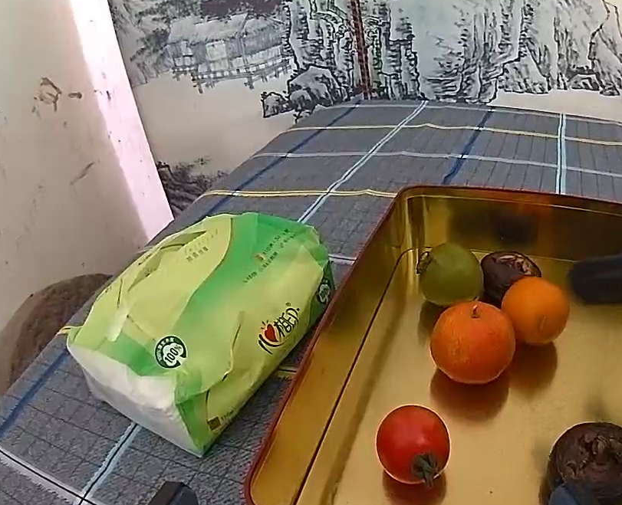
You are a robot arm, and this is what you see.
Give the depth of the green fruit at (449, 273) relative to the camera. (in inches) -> About 9.9 in from the camera.
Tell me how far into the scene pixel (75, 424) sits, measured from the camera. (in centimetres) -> Depth: 24.4 cm.
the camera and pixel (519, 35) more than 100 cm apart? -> nope
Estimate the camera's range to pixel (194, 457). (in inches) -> 8.2 in.
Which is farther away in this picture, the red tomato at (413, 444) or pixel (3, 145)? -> The more distant is pixel (3, 145).
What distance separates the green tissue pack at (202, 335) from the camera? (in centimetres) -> It's 21.8 cm away.
